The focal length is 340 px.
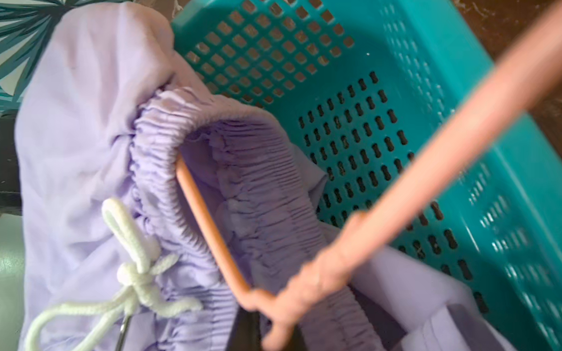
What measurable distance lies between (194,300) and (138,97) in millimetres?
84

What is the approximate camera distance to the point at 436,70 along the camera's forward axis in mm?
117

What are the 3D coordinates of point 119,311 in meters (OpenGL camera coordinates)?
(-0.065, -0.050, -0.140)

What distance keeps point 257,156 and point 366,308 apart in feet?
0.298

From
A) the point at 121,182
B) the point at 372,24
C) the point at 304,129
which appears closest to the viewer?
the point at 121,182

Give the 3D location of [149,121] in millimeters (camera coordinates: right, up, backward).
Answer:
(-55, 21, -136)

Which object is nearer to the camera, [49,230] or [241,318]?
[241,318]

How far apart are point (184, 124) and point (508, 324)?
0.174 metres

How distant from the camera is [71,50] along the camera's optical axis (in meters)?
0.178

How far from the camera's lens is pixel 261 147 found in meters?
0.164

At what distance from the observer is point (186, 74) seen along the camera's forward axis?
158mm

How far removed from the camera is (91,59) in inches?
6.74

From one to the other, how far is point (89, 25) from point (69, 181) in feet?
0.276

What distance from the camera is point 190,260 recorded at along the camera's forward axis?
142 mm

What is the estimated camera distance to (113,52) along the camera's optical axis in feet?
0.552

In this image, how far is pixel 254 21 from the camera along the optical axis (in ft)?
0.672

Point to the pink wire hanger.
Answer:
(466, 123)

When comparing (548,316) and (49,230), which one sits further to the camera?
(49,230)
